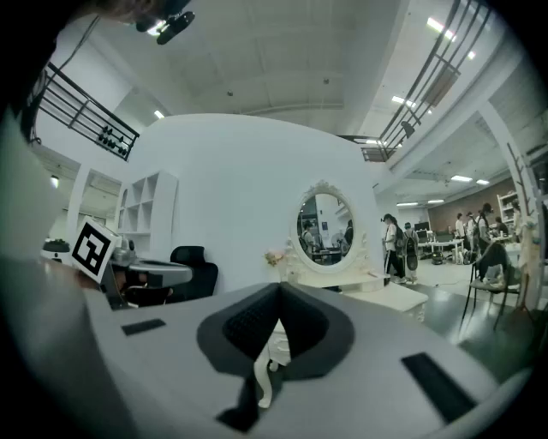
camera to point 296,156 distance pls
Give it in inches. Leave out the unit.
43.8
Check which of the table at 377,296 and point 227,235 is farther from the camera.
point 227,235
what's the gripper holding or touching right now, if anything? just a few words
nothing that i can see
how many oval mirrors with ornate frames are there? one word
one
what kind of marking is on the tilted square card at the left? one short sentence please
it has a blocky black and white pattern like a fiducial marker.
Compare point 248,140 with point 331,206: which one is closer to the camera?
point 331,206
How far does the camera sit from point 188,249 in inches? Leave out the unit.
38.9
